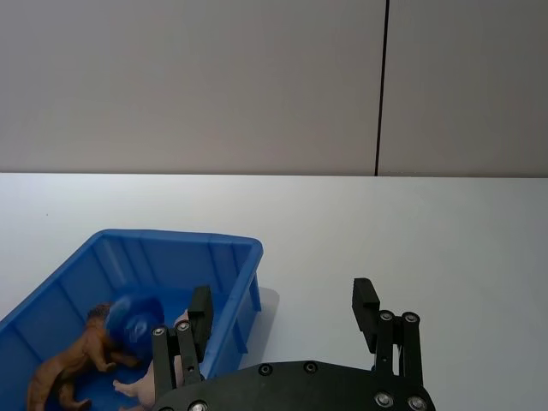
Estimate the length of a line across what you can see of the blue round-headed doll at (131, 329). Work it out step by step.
Physical size: about 4.8 cm
Opposite edges: (123, 349), (146, 294)
Apparent size = sqrt((146 - 123)^2 + (349 - 294)^2) = 60 px
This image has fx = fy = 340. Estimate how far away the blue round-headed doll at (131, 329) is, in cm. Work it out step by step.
Depth = focal length * physical size / apparent size = 340 * 4.8 / 60 = 27.2 cm
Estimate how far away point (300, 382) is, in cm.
10.7
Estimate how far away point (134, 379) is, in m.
0.278
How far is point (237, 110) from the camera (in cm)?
51.9
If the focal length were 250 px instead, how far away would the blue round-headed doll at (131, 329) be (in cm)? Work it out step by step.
Depth = focal length * physical size / apparent size = 250 * 4.8 / 60 = 20.0 cm
